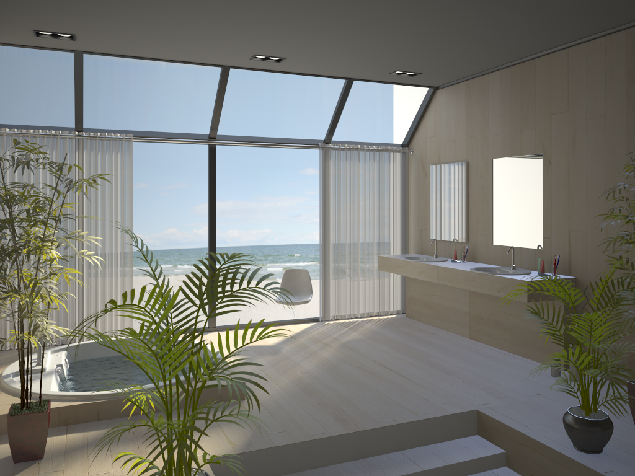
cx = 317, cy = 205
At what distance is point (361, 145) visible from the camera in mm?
6624

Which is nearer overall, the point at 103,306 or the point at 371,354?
the point at 371,354

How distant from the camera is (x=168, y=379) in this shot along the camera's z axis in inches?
85.4

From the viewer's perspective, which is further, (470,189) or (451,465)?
(470,189)

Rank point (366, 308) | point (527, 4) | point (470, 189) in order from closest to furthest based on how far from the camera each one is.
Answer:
point (527, 4) < point (470, 189) < point (366, 308)

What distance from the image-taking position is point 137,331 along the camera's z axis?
611 inches

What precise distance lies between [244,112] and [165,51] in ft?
38.3

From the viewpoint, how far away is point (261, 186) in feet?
54.3

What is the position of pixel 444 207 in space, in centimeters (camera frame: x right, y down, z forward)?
(144, 3, 622)

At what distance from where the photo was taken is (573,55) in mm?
4627

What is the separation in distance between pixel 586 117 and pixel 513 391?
227cm

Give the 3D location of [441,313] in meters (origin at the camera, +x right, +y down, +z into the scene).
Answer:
(1.38, 1.21, 6.11)

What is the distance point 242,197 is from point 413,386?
12.7 m

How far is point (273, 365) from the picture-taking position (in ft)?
15.5

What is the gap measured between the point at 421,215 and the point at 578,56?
105 inches

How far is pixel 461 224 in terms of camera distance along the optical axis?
596 cm

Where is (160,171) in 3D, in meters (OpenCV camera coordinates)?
(-4.51, -0.95, 15.76)

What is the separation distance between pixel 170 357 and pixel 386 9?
2754 mm

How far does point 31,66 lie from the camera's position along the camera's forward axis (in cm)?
1409

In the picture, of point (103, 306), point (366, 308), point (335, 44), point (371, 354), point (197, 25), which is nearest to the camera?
point (197, 25)

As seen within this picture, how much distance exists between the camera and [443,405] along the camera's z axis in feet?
12.4

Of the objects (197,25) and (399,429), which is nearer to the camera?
(399,429)

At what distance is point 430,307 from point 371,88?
11696 mm
